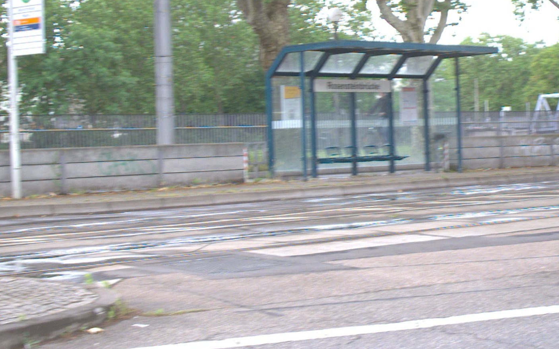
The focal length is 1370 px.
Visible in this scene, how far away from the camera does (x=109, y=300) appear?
904cm

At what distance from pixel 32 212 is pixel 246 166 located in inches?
291

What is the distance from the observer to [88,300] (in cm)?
900

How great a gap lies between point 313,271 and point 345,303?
1.62 metres

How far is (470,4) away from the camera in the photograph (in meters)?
38.7

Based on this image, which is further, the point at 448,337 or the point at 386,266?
the point at 386,266

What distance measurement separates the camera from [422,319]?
9012 millimetres

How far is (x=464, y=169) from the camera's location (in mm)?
29063

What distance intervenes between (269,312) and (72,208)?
33.7 ft

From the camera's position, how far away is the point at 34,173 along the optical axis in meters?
22.2

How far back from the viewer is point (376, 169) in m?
27.9

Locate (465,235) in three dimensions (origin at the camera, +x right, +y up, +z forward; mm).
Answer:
(1873, -613, 13764)

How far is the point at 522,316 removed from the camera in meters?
9.13

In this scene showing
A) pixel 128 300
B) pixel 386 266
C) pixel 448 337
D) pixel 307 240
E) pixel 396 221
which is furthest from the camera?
pixel 396 221

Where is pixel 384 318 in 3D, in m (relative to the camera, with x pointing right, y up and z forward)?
(0.69, -0.95, 9.11)

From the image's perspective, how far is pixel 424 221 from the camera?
15.5 m

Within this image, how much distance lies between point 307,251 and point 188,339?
436 centimetres

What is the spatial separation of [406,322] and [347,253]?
133 inches

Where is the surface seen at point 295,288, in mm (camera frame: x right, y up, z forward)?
(119, -858, 10423)

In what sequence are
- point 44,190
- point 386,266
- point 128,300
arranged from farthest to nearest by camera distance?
1. point 44,190
2. point 386,266
3. point 128,300

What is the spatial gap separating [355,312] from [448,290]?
1284 mm

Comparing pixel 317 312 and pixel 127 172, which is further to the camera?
pixel 127 172

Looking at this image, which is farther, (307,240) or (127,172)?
(127,172)
